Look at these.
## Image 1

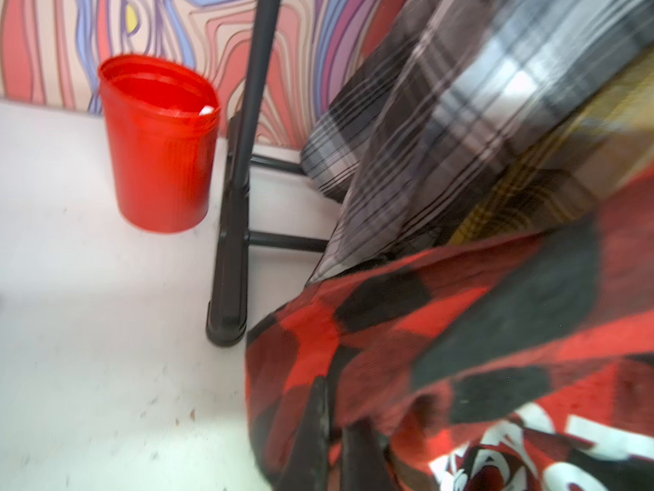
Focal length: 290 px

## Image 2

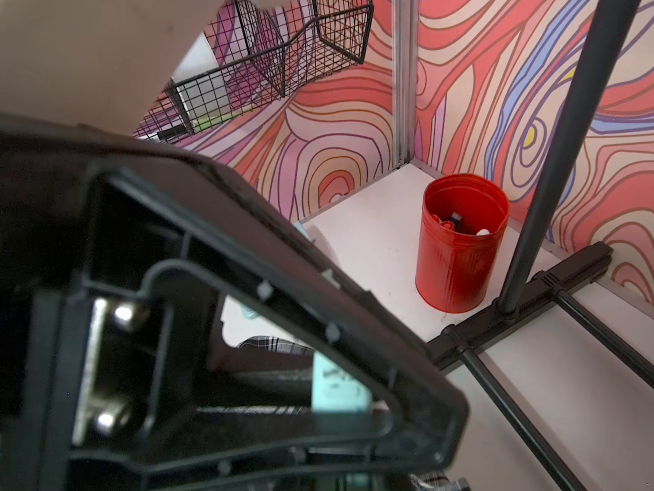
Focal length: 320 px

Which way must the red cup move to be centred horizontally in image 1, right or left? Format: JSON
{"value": "right"}
